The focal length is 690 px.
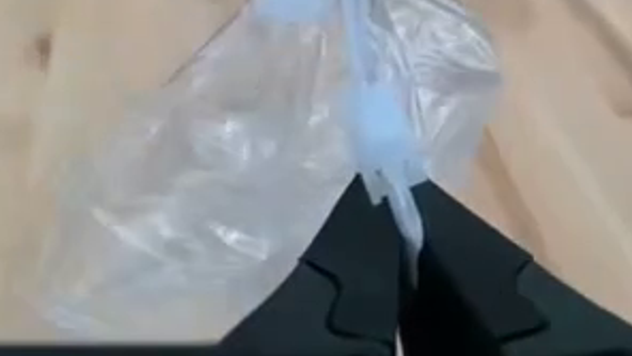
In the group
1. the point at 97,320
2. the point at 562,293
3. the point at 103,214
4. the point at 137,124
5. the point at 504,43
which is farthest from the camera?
the point at 504,43

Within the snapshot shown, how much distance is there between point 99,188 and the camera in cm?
32.7

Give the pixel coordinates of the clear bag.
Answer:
(370, 167)

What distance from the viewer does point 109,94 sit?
380 millimetres

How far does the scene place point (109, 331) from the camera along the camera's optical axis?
274 mm

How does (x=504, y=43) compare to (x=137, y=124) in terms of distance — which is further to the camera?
(x=504, y=43)

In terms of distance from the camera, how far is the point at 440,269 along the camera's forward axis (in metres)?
0.077

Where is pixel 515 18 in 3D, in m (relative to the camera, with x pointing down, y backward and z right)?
(-0.104, -0.439, 0.129)

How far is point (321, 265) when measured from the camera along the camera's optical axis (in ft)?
0.248

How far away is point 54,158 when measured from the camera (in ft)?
1.131

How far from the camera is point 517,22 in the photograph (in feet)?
1.434

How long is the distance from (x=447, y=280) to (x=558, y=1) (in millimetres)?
428

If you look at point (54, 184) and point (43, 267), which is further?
point (54, 184)

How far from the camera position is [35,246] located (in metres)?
0.308

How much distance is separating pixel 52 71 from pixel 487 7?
0.275 m

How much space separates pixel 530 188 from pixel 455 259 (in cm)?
27.1

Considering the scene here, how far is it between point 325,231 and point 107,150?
28.6 centimetres

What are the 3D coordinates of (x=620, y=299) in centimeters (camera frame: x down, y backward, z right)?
(4.9, -29.1, 12.5)
